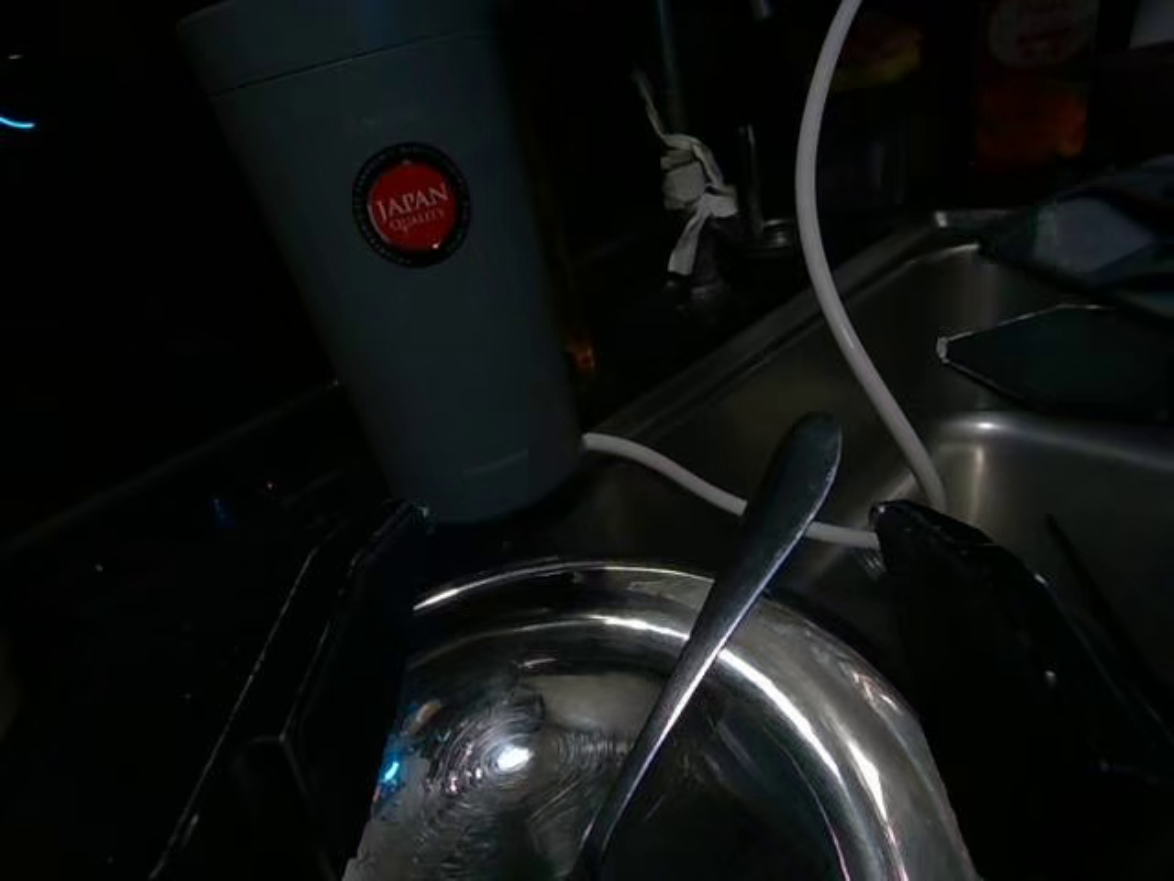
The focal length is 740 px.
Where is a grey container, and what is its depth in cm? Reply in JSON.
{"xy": [340, 100], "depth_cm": 28.5}
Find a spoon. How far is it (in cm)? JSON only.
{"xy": [800, 472], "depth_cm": 16.7}
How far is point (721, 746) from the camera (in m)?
0.17
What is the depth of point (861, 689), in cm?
16.3
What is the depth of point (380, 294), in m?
0.33
